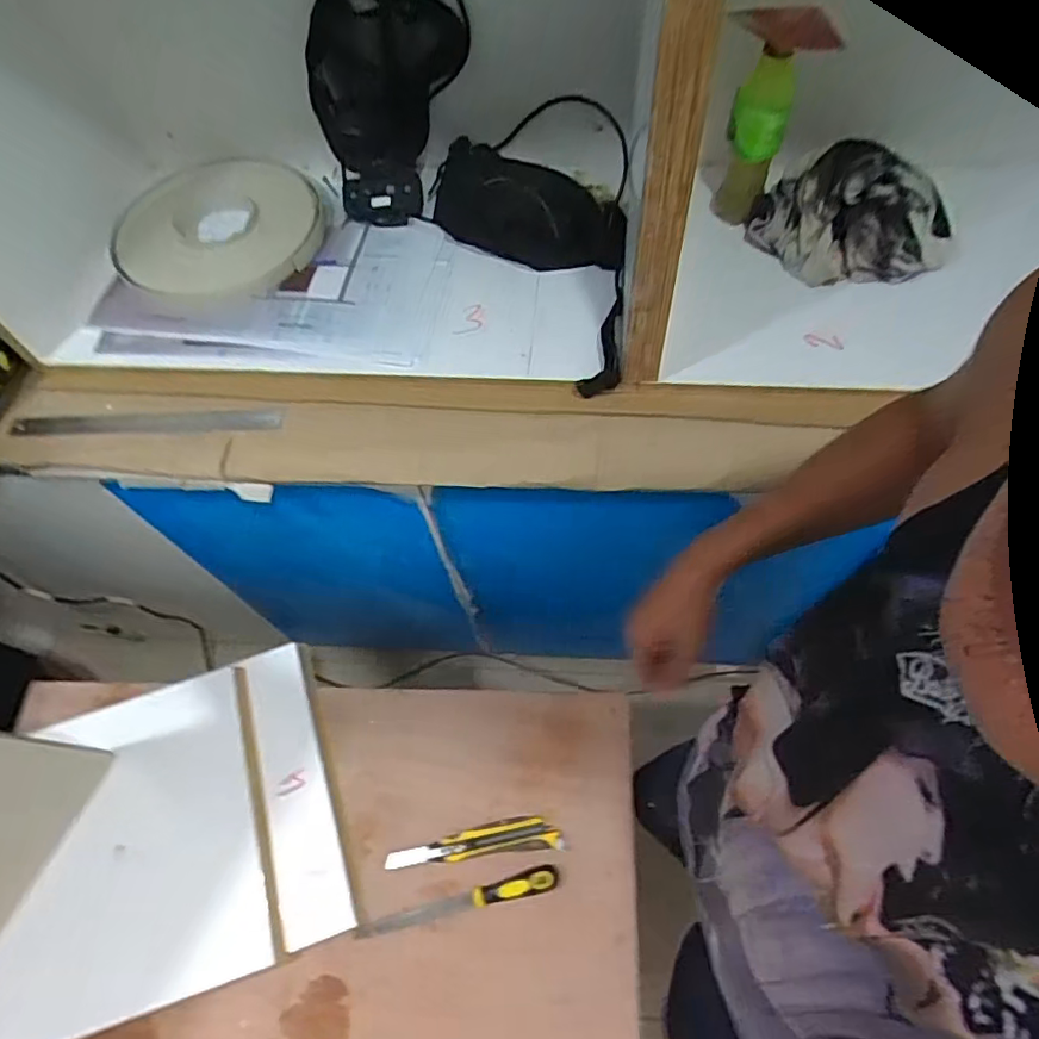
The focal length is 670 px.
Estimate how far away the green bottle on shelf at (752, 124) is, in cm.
75.9
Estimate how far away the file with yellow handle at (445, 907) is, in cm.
81.4
